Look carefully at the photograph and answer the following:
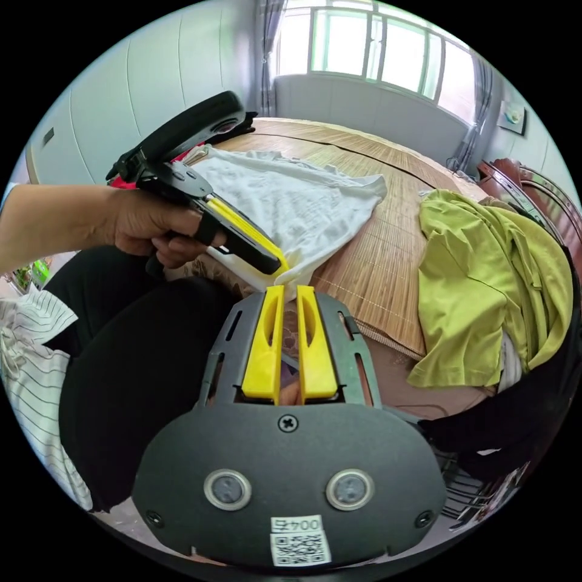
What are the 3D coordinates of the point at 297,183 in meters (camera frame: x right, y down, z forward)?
(0.015, -0.264, 0.343)

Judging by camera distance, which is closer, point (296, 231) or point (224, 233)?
point (224, 233)

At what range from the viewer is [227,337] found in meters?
0.081

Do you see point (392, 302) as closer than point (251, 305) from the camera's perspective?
No

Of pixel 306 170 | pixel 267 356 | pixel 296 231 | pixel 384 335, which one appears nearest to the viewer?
pixel 267 356

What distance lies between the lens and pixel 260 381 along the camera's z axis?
0.206 ft

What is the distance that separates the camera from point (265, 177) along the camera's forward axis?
0.362 m

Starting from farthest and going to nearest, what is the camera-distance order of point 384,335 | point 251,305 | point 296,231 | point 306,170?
point 306,170 → point 296,231 → point 384,335 → point 251,305

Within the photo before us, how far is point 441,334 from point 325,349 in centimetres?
19.3

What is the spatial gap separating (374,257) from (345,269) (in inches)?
2.60

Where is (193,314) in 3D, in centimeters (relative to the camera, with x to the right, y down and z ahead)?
(-12.7, 2.3, 19.5)

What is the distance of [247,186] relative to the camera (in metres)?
0.336

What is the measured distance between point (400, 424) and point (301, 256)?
0.213 m

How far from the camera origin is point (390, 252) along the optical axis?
0.895ft

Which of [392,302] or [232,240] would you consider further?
[392,302]

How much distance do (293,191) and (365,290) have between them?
0.818ft

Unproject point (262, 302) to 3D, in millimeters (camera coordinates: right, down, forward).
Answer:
(-18, 3, 102)

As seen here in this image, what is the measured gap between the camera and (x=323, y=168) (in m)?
0.439

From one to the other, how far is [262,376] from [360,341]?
0.049 metres

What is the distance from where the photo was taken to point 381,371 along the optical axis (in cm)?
21.9

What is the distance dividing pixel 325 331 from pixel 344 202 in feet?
1.058

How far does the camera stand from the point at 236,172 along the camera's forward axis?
1.257 feet

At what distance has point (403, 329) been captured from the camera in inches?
7.90
